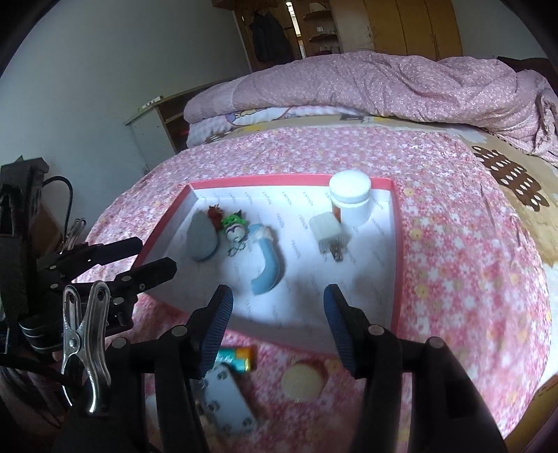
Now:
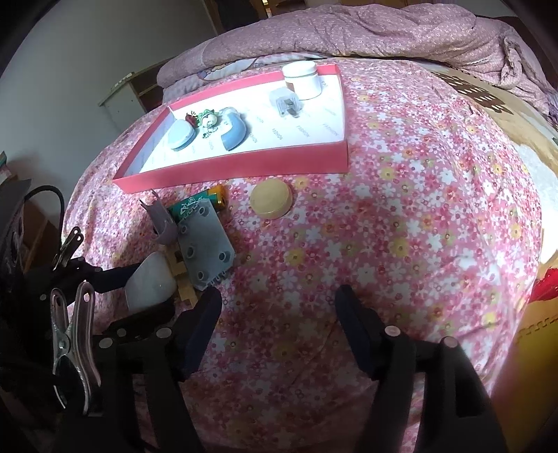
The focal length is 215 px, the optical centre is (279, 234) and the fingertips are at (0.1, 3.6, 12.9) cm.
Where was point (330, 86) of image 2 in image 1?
[381, 208]
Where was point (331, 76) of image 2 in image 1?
[384, 192]
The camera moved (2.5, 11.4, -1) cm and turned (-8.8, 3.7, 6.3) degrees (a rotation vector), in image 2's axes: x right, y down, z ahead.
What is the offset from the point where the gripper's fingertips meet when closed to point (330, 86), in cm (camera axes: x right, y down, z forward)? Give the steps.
Match in image 1: (381, 208)
Lens distortion: too large to triangulate
Estimated depth ≈ 22.2 cm
Right of the camera ≈ 6.5 cm
Down from the camera ≈ -18.9 cm
From the fingertips = (right, down, depth) - fingertips = (6.5, -18.9, 22.2) - (0.1, 3.6, 12.9) = (6.4, -22.5, 9.3) cm
Is that point where the fingertips would close? no
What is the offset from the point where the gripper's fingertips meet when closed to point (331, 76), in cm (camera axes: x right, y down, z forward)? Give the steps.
Match in image 1: (384, 192)
Lens distortion: too large to triangulate
Estimated depth ≈ 21.4 cm
Right of the camera ≈ 6.6 cm
Down from the camera ≈ -20.3 cm
From the fingertips = (right, down, depth) - fingertips = (6.6, -20.3, 21.4) - (0.1, 3.6, 12.9) = (6.5, -23.9, 8.5) cm
Is that point where the fingertips would close? no
